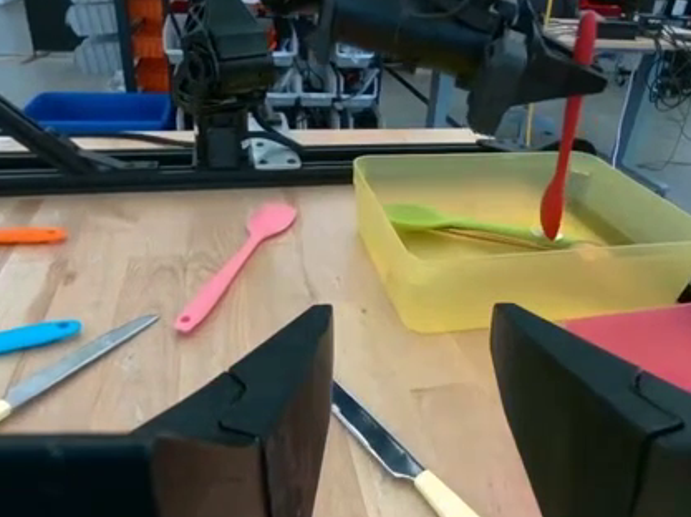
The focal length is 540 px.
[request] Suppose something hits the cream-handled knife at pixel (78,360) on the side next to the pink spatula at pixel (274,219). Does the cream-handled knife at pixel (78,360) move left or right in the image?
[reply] Left.
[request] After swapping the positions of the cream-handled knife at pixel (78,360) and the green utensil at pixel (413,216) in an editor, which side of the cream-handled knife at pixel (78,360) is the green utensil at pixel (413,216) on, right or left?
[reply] Left.
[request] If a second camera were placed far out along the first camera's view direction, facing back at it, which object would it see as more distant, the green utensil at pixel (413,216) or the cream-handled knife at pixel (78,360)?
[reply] The cream-handled knife.
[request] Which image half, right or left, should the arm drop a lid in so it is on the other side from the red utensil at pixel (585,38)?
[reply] Left.
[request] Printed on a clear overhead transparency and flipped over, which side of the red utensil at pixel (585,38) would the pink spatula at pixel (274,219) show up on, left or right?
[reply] Right.
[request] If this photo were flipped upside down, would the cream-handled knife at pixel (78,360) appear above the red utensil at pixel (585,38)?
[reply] Yes.
